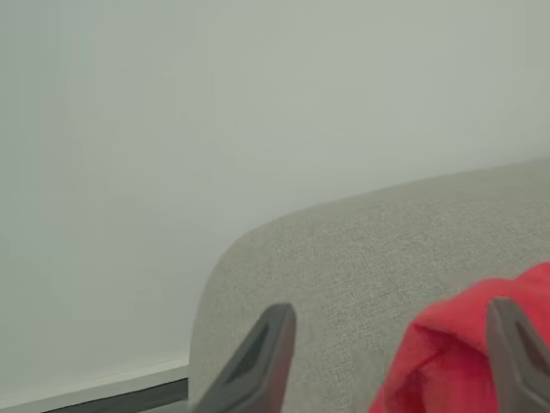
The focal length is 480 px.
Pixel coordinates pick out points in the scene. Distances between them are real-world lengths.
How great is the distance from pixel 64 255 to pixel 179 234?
12.3 cm

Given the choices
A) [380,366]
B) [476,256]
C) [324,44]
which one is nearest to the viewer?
[380,366]

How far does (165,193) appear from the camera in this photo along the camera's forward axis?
1.838 feet

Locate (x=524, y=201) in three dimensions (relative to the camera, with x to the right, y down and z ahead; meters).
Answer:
(0.167, -0.006, 0.307)

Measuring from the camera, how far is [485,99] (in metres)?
0.532

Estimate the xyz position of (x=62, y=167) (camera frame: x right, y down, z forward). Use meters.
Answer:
(-0.204, -0.036, 0.534)

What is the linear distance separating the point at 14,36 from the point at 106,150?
0.116m

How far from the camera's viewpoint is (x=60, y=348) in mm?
660

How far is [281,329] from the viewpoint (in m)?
0.102

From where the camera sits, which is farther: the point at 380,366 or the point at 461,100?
the point at 461,100

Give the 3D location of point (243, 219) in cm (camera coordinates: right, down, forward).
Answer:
(-3.7, 1.5, 58.7)

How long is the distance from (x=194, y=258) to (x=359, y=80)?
28.3 centimetres

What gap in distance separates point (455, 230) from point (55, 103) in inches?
15.17

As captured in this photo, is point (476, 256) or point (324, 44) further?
point (324, 44)

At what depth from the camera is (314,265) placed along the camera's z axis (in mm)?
315

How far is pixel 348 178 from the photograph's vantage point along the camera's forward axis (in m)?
0.572

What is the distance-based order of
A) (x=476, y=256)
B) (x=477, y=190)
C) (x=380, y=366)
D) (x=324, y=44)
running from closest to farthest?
(x=380, y=366) → (x=476, y=256) → (x=477, y=190) → (x=324, y=44)

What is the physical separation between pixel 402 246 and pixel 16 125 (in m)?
0.388

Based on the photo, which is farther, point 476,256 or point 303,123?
point 303,123

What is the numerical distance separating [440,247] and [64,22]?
0.371 meters

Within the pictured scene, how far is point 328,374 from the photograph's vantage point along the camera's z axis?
0.232 metres

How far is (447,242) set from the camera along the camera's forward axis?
0.286m

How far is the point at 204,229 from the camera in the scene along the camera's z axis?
23.23 inches
